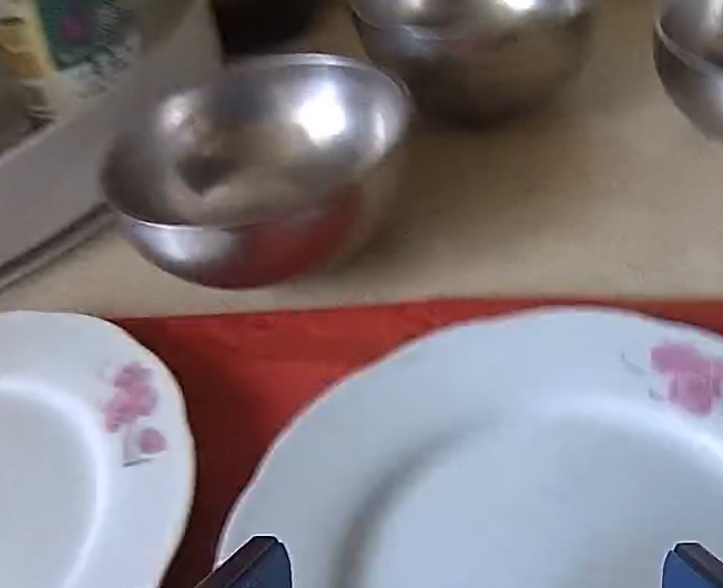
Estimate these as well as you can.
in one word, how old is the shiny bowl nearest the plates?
unknown
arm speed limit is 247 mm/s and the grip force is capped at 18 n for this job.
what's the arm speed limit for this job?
the arm speed limit is 247 mm/s.
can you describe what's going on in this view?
two white plates with pink flower designs sit on a red surface in the foreground. behind them are some shiny metal bowls on a beige surface, with part of a pale object at the upper left. two dark gripper tips poke in along the bottom edge.
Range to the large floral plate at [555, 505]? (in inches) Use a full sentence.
In camera coordinates, the large floral plate at [555, 505] has a depth of 8.8 in.
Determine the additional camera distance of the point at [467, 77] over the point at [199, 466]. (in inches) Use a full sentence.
Relative to the camera, the point at [467, 77] is deeper than the point at [199, 466] by 2.7 in.
